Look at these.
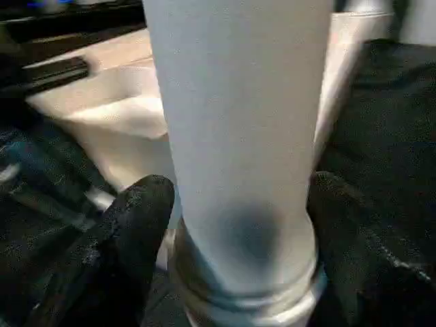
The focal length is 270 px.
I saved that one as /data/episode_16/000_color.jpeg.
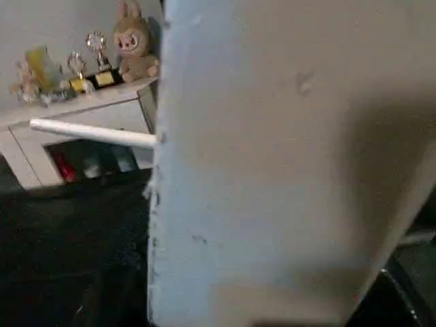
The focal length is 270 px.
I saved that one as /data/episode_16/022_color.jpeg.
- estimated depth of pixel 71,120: 57.6 centimeters.
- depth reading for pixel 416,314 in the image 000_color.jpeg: 5.1 centimeters.
